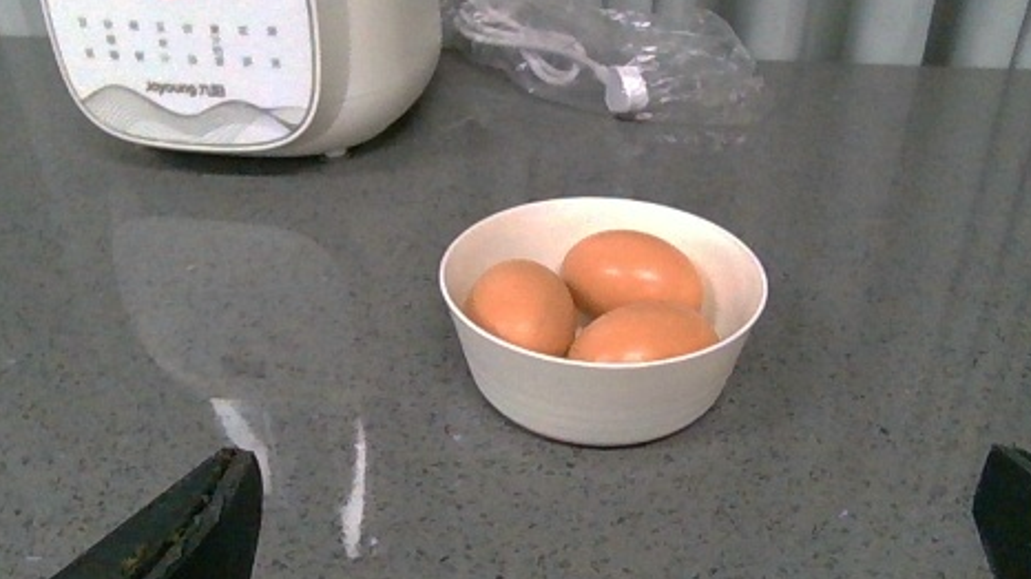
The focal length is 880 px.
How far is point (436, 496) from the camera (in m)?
0.291
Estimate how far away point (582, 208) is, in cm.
37.0
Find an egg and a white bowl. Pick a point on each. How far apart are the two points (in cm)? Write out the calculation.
Egg: pixel (521, 303), depth ≈ 31.4 cm
White bowl: pixel (580, 403), depth ≈ 29.0 cm
Gap across the image ≈ 3.8 cm
Depth gap = 31.4 - 29.0 = 2.4 cm
Distance = sqrt(gap across the image^2 + depth gap^2) = sqrt(3.8^2 + 2.4^2) = 4.5 cm
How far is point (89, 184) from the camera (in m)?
0.501
